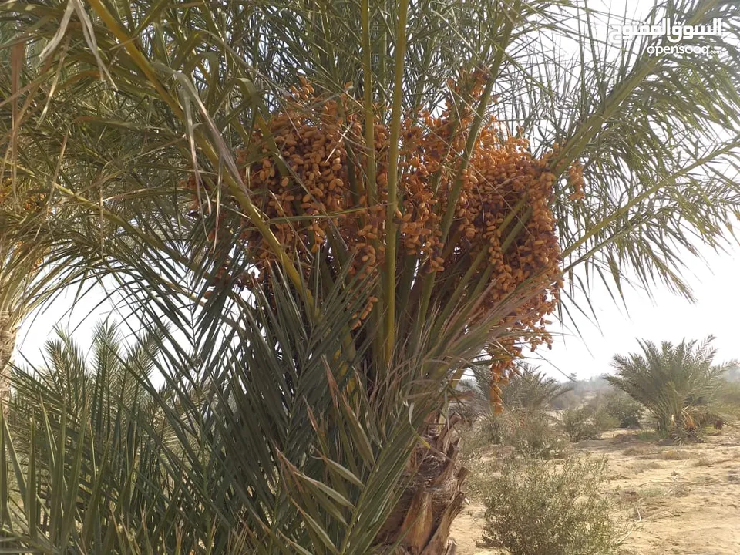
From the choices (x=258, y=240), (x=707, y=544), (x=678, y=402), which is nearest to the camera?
(x=258, y=240)

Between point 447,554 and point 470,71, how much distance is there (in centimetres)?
167

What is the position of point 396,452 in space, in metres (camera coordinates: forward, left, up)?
(1.60, -0.06, -0.41)

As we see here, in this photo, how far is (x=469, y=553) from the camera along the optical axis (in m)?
7.27

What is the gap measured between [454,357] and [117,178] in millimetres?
1410

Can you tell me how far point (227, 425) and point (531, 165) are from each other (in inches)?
51.0

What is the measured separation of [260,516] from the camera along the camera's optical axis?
1.88 m

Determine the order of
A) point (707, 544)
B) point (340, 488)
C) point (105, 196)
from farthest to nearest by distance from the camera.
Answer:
point (707, 544) → point (105, 196) → point (340, 488)

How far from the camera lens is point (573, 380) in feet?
6.20

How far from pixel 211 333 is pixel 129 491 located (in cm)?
47

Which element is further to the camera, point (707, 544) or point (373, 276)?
point (707, 544)

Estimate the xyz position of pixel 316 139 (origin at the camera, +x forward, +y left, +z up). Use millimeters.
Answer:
(1980, 157, 402)

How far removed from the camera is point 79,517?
1812 mm

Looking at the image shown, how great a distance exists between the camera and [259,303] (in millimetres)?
1910

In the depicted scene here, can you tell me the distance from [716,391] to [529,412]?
613 cm

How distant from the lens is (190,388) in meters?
2.19

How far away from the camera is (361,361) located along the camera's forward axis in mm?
2242

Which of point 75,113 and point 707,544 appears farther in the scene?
point 707,544

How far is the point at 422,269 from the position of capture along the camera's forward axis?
230 centimetres

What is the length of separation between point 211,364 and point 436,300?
0.75 meters

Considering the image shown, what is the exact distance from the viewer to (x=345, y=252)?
2.17 meters

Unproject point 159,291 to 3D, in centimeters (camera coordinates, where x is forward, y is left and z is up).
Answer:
(206, 64, -4)

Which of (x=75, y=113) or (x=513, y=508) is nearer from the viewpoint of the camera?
(x=75, y=113)
